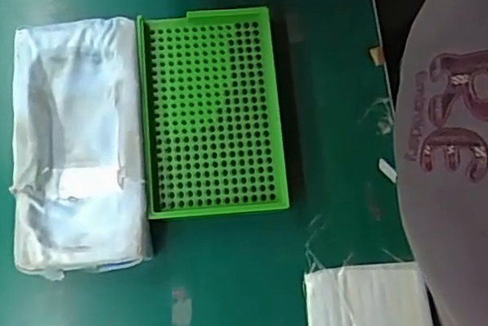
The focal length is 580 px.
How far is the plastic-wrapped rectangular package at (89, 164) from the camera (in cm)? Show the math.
Opposite edges: (71, 22), (89, 270)
Actual size ≈ 16.4 cm
Size in pixels = √((89 − 71)² + (270 − 22)²) = 249 px
Distance from the camera = focal length × actual size ÷ size in pixels = 580 × 16.4 ÷ 249 = 38.2 cm
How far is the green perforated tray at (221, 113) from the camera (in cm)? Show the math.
Opposite edges: (204, 10), (219, 214)
Actual size ≈ 13.9 cm
Size in pixels = √((219 − 204)² + (214 − 10)²) = 205 px
Distance from the camera = focal length × actual size ÷ size in pixels = 580 × 13.9 ÷ 205 = 39.3 cm
